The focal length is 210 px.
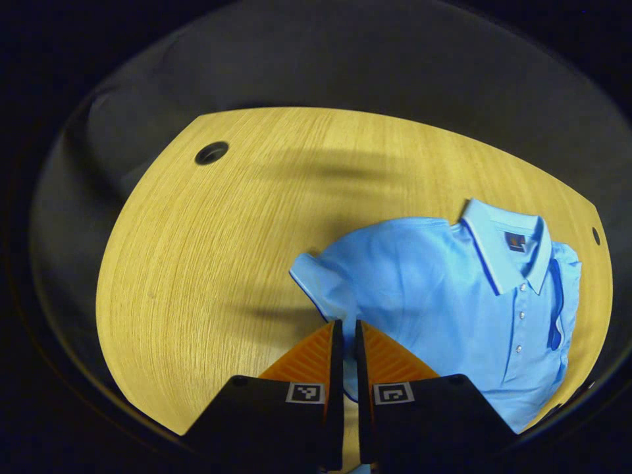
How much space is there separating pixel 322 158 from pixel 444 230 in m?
0.172

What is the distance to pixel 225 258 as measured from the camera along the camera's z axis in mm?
197

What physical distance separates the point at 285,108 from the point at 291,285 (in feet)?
1.108

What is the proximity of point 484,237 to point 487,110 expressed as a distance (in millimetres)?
241

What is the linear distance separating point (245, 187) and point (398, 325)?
0.230 meters

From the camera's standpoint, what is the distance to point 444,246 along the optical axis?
177mm

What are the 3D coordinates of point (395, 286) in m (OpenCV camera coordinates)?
(0.069, 0.049, 0.169)

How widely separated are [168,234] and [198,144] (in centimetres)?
18.8

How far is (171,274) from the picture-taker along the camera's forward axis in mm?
193

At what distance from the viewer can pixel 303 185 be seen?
9.05 inches

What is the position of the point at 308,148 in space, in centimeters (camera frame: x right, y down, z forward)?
(-1.4, -13.3, 25.8)

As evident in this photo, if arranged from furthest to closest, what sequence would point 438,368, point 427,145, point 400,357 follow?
point 427,145 → point 438,368 → point 400,357

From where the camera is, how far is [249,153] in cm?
26.2

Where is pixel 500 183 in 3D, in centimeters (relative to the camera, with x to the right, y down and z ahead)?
(28.1, -10.0, 22.3)

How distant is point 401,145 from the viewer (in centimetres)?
25.6

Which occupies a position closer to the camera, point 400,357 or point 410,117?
point 400,357

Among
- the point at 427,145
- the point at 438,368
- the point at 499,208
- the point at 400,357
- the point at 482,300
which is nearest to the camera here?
the point at 400,357

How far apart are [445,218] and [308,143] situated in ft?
0.676

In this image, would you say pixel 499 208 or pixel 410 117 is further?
pixel 410 117

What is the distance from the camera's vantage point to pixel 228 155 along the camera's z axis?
0.265m

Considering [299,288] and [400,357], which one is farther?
[299,288]

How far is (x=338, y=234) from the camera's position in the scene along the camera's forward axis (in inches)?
7.92

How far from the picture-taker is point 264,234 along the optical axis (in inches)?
8.11
